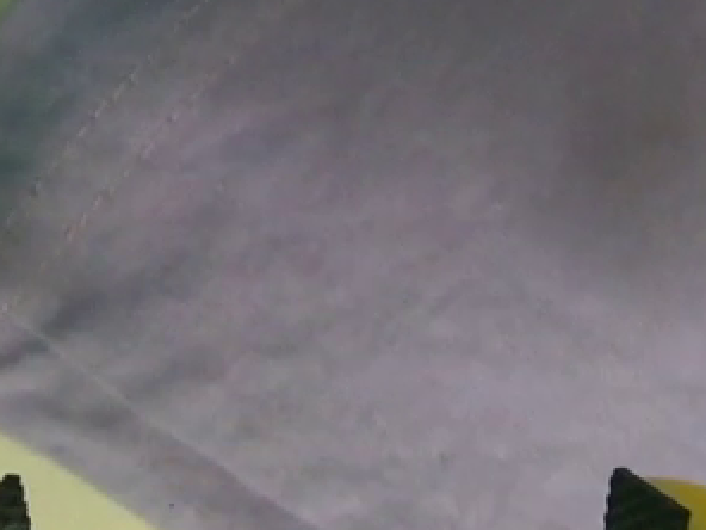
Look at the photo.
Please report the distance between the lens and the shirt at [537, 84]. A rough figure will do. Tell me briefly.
That's 10 centimeters.
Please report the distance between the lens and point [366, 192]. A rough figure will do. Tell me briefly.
That's 11 centimeters.
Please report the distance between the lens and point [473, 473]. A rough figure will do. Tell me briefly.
That's 13 centimeters.
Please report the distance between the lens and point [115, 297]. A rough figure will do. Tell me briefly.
That's 11 centimeters.
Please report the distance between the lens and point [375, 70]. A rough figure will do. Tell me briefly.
That's 10 centimeters.
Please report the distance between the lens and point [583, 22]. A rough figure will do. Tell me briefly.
That's 10 centimeters.
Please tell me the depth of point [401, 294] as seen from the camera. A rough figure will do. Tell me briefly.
12 centimeters.
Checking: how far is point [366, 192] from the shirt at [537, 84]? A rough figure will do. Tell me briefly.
About 2 centimeters.
